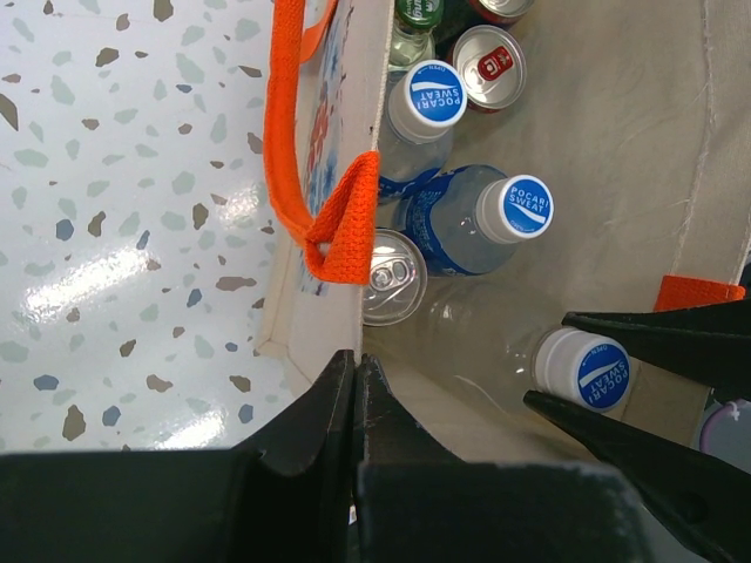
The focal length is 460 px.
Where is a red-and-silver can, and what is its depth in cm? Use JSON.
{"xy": [486, 55], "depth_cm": 28.3}
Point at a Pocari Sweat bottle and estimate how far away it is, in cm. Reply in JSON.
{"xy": [426, 102], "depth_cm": 19.6}
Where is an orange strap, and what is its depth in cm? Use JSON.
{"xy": [345, 222], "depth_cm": 13.4}
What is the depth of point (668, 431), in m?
0.191
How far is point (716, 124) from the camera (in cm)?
20.3
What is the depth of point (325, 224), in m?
0.146
